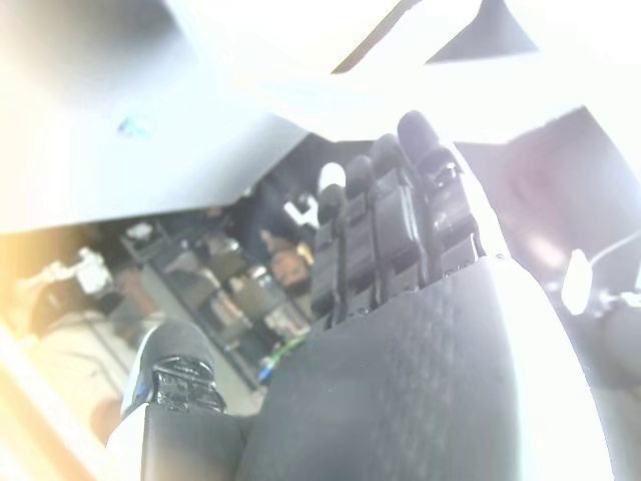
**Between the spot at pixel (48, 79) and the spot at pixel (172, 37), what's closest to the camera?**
spot at pixel (48, 79)

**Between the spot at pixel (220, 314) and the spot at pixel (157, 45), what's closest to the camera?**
spot at pixel (157, 45)

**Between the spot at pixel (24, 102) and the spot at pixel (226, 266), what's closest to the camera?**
spot at pixel (24, 102)

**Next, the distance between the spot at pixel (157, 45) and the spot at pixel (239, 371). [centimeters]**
252.3

